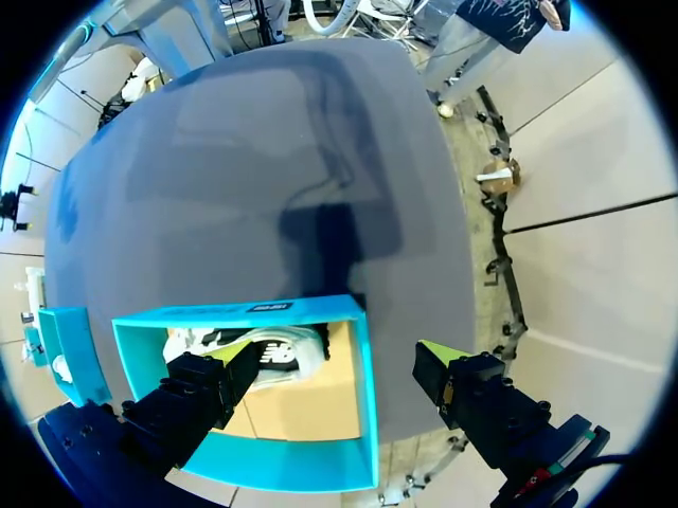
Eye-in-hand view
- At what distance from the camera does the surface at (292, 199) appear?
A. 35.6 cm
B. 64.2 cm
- A
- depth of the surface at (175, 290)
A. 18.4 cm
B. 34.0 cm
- B
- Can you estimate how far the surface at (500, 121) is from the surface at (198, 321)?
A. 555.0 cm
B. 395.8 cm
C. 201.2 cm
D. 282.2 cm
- C
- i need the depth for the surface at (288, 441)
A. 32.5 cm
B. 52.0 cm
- A
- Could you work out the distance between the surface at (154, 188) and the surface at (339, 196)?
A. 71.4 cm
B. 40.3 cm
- B
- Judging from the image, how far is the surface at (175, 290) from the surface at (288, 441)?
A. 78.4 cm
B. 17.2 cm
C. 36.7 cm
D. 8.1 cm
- C
